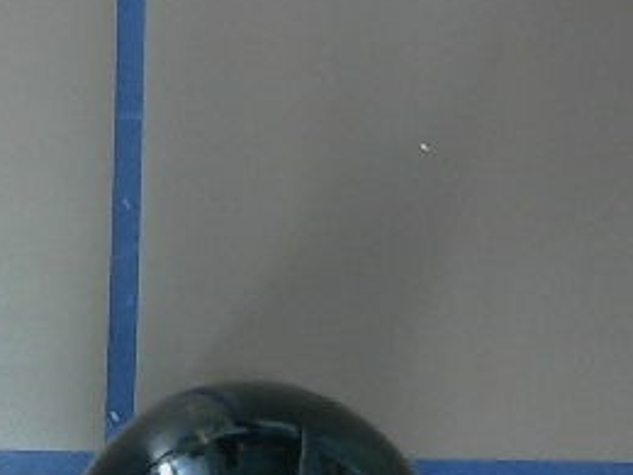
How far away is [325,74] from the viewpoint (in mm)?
396

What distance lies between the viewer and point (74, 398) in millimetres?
389

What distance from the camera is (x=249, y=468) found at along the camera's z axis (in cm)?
19.3

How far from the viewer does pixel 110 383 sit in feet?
1.281

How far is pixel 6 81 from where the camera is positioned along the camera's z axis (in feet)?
1.253

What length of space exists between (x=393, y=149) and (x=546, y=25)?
6.9cm

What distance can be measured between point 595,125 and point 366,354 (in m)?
0.114

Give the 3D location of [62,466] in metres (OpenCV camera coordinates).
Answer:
(-0.089, 0.080, 0.389)

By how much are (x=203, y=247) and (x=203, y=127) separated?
0.137ft

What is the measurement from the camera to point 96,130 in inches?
15.22

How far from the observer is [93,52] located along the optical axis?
0.385 metres

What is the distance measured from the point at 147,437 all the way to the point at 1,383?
0.198 m

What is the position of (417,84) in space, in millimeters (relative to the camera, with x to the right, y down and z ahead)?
(35, -54, 400)

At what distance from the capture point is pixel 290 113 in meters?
0.395

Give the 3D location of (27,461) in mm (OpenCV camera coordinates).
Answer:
(-101, 78, 387)

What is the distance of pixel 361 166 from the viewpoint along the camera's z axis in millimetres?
399

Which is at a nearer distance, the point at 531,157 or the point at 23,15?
the point at 23,15

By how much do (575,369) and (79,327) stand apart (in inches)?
6.87

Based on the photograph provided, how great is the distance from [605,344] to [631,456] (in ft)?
0.133
